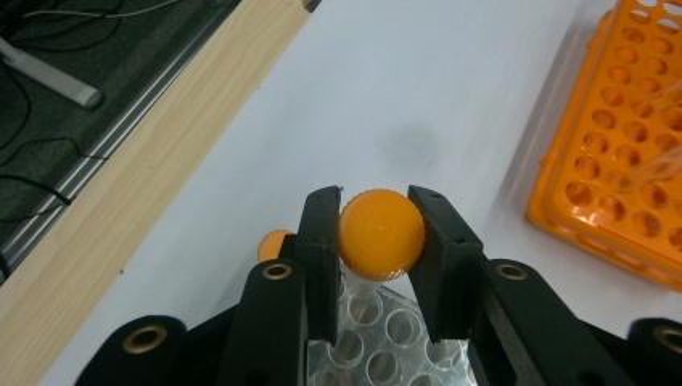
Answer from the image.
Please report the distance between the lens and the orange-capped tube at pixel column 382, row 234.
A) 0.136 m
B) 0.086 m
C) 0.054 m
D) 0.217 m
B
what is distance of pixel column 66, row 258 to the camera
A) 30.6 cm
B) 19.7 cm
A
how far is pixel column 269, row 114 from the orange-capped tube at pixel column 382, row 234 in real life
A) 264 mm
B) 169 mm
A
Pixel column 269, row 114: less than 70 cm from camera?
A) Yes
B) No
A
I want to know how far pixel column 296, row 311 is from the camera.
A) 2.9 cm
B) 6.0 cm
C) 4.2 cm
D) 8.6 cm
B
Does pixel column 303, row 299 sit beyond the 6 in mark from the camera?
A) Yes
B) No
B
